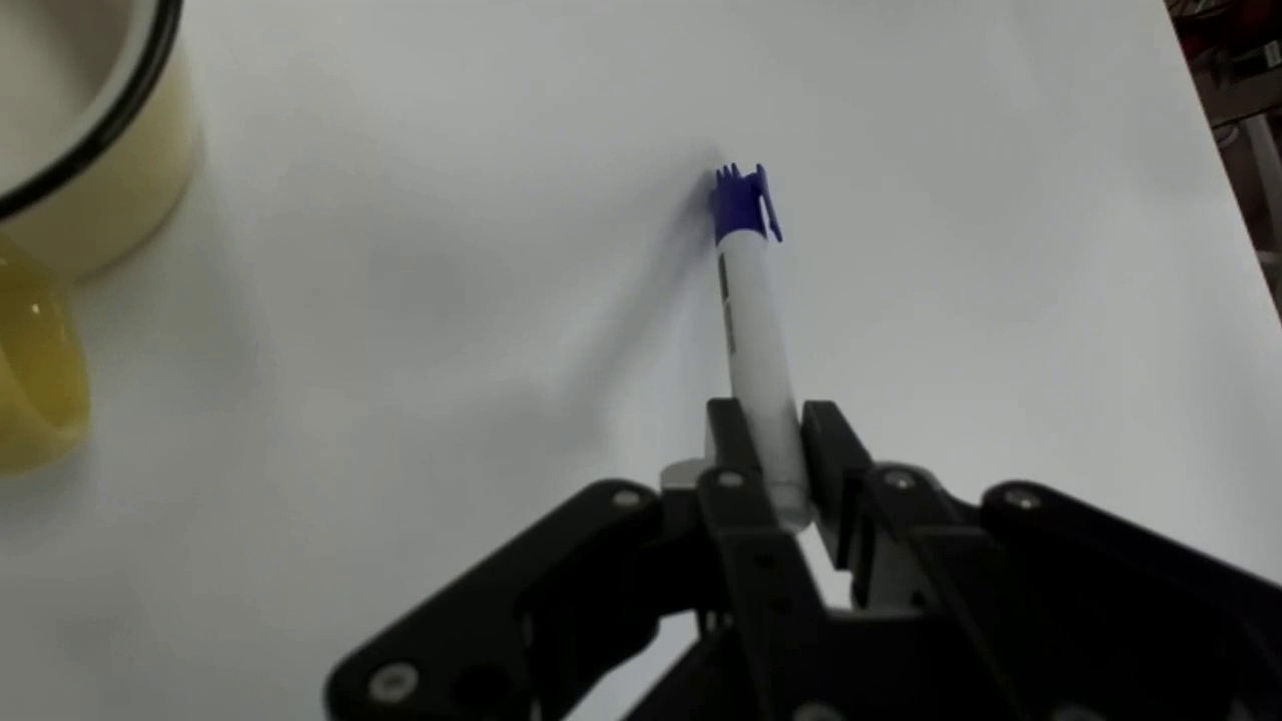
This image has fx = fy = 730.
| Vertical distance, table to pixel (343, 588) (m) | 0.00 |
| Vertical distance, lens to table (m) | 0.20 |
